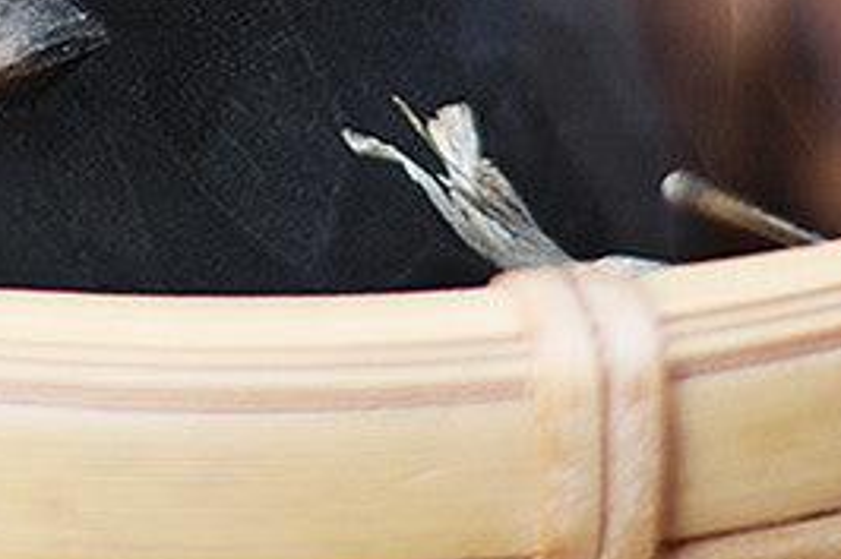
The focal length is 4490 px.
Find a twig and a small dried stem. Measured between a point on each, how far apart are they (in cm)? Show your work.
Twig: at (469, 187), depth ≈ 21.3 cm
Small dried stem: at (731, 210), depth ≈ 22.3 cm
Offset across the image ≈ 1.4 cm
Depth offset = 22.3 - 21.3 = 1.0 cm
Total distance = sqrt(offset across the image^2 + depth offset^2) = sqrt(1.4^2 + 1.0^2) = 1.7 cm
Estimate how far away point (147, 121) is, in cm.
20.7
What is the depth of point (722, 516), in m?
0.186
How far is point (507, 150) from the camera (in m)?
0.216
